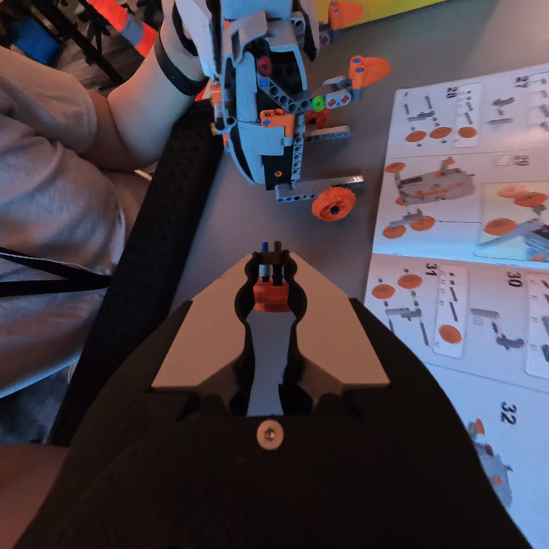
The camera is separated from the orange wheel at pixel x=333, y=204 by 189 mm.
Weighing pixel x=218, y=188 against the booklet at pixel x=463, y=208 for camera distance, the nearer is the booklet at pixel x=463, y=208.
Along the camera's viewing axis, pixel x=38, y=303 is 268 mm out.
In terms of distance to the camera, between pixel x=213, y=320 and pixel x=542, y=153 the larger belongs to pixel x=542, y=153.
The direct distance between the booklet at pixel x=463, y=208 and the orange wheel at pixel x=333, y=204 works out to 99 mm.
